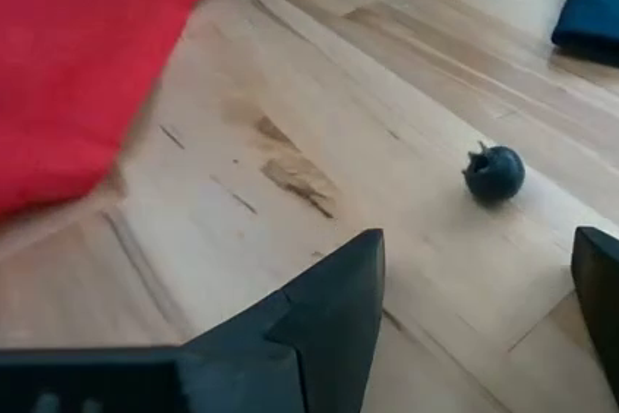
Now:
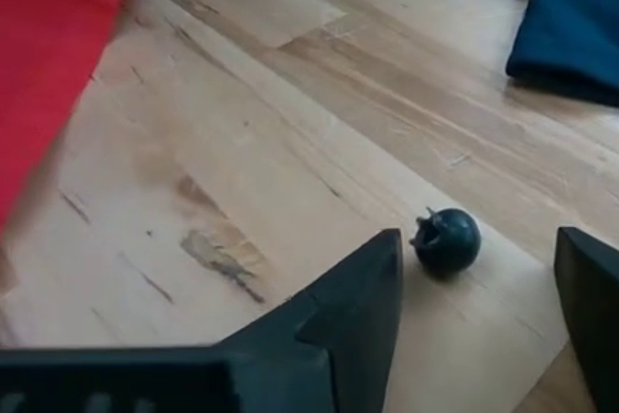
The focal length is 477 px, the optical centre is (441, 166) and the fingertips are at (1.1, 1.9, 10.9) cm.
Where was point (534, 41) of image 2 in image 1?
[579, 15]
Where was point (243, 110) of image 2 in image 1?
[313, 67]
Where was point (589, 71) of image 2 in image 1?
out of view
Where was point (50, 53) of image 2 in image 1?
[149, 13]
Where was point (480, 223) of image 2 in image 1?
[524, 161]
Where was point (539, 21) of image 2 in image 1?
out of view
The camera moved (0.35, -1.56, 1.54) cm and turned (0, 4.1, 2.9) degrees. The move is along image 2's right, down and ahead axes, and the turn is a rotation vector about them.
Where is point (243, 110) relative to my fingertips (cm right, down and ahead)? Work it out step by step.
Match in image 1: (313, 67)
Lens distortion: small
Corrected for the turn = (313, 67) rotated by (0, -4.1, -2.9) degrees = (271, 72)
Parallax in y = 72 - 110 = -38 px
Pixels from centre = 72 - 166 = -94 px
Depth = (focal length * move down - pixels from centre * move ahead) / parallax = (477 * (-1.56) - (-94) * 1.54) / (-38) = (-744.12 - (-144.76)) / (-38) = -599.36 / (-38) = 15.8 cm
Right of the camera = (x - centre x) * depth / focal length = (243 - 441) * 15.8 / 477 = -6.6 cm
Down from the camera = (y - centre y) * depth / focal length = (110 - 166) * 15.8 / 477 = -1.9 cm
From the fingertips = (right, down, depth) - fingertips = (-6.6, -1.9, 15.8) - (1.1, 1.9, 10.9) = (-7.7, -3.8, 4.9) cm
Between the fingers? no
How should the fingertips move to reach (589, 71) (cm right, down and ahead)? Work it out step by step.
Match in image 1: out of view, so can't triangulate
Depth by eye: about 15.1 cm
Right of the camera = (x - centre x) * depth / focal length = (589 - 441) * 15.1 / 477 = 4.7 cm
Down from the camera = (y - centre y) * depth / focal length = (71 - 166) * 15.1 / 477 = -3.0 cm
From the fingertips = (right, down, depth) - fingertips = (4.7, -3.0, 15.1) - (1.1, 1.9, 10.9) = (3.6, -4.9, 4.2) cm
Between the fingers? no
